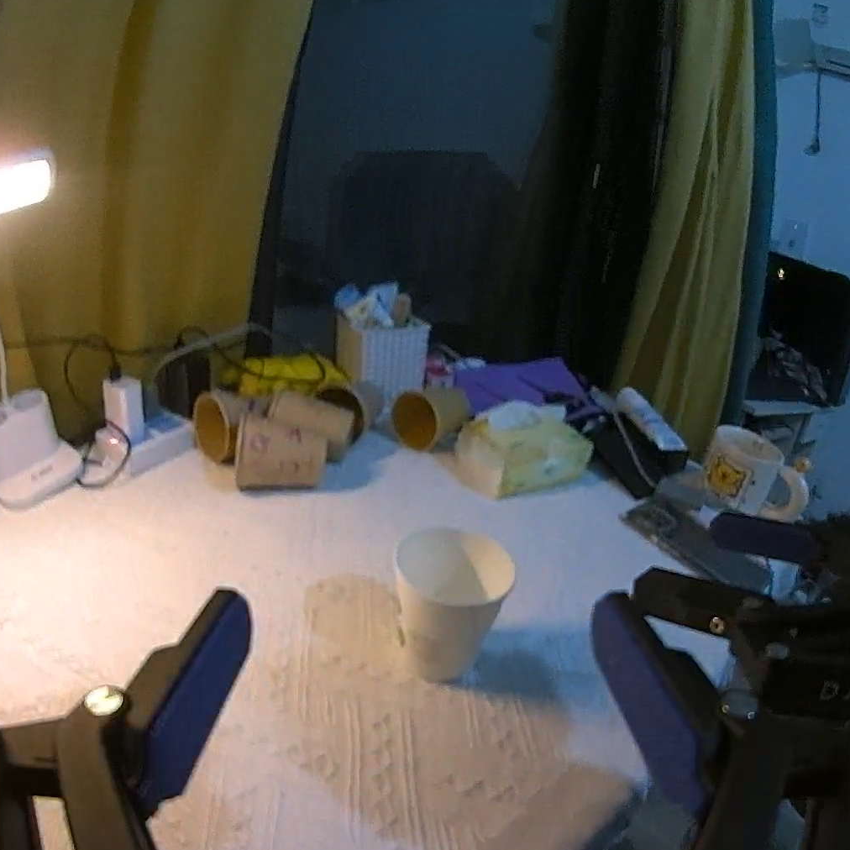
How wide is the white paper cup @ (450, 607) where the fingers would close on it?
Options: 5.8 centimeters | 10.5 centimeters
5.8 centimeters
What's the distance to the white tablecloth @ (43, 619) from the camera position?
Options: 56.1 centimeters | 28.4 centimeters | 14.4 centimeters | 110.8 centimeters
28.4 centimeters
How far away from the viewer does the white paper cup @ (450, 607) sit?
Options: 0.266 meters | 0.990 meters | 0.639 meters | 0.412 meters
0.266 meters
